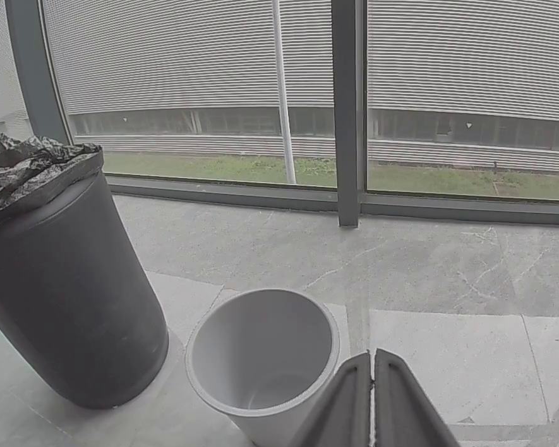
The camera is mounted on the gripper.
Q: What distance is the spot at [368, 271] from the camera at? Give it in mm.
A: About 885 mm from the camera.
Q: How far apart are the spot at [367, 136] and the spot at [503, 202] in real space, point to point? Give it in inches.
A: Approximately 20.8 in.
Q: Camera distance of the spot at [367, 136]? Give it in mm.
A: Approximately 1011 mm.
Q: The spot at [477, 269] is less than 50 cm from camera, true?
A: nope
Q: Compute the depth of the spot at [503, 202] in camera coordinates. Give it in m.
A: Roughly 0.939 m from the viewpoint.
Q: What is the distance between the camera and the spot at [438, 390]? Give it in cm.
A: About 56.9 cm from the camera.
